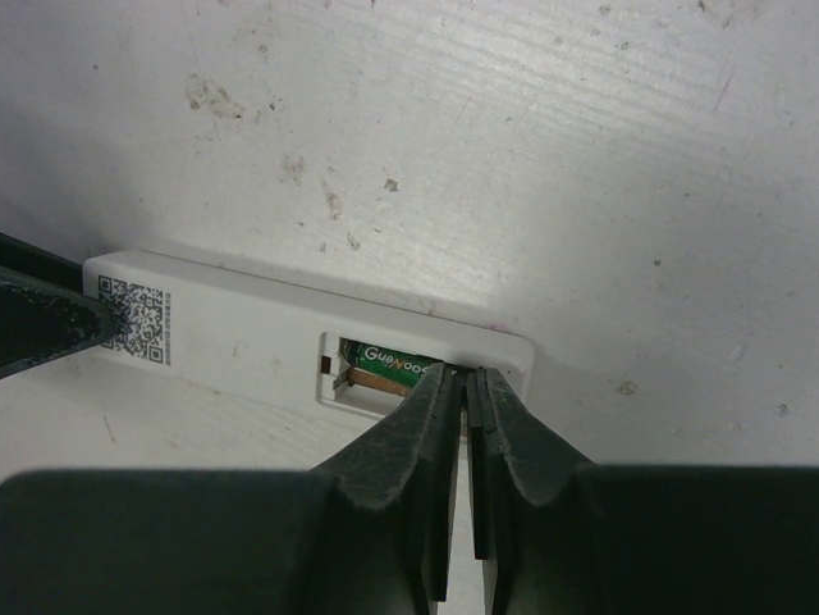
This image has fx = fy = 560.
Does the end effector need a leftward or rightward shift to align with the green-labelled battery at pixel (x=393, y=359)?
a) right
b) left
b
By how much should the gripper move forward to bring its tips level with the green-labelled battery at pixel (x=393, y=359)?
1.2 cm
